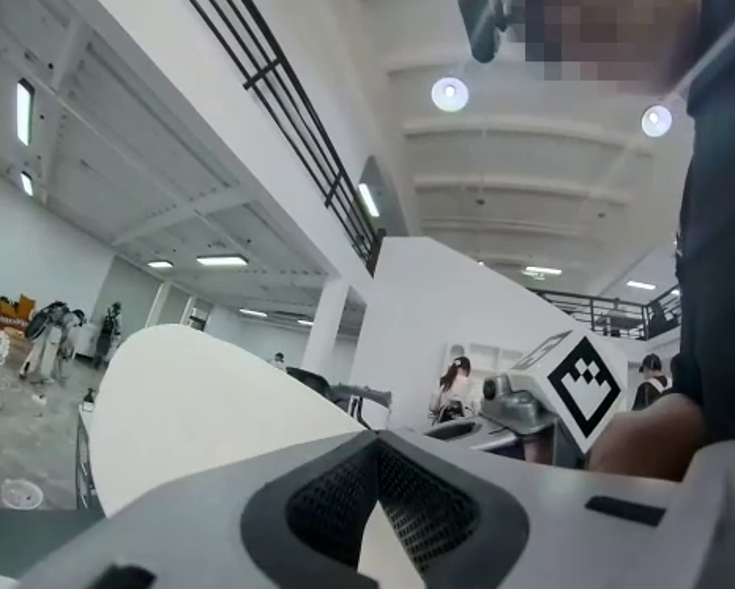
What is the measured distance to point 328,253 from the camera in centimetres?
269.5

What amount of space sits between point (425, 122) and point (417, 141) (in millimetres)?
457

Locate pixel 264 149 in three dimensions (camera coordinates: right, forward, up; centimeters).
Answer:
(-80.9, 166.5, 115.0)

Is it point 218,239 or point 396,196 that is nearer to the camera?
point 218,239

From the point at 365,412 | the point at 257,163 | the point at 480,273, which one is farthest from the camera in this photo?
the point at 480,273

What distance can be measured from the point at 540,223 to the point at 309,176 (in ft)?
19.655

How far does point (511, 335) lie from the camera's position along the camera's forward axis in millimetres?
2837

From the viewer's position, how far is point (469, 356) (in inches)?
112.03

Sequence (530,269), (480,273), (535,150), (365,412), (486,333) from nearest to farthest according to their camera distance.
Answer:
(365,412) → (486,333) → (480,273) → (535,150) → (530,269)

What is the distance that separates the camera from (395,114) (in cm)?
406.4

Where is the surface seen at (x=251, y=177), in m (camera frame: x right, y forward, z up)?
(-0.881, 1.649, 0.902)

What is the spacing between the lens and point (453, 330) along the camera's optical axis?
312.9cm

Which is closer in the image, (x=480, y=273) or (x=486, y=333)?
(x=486, y=333)

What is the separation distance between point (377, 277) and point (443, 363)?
5.750ft

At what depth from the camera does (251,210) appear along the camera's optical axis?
2.518 meters

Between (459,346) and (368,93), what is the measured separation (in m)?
3.979

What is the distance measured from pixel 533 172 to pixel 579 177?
107.9 cm

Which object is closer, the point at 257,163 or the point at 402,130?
the point at 257,163

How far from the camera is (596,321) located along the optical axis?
12.997 ft

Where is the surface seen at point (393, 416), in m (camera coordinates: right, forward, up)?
(0.339, 2.884, -1.603)

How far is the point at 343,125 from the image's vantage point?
3.119 m

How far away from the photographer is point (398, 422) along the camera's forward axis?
2.828 m

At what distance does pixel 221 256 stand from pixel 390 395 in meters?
2.990
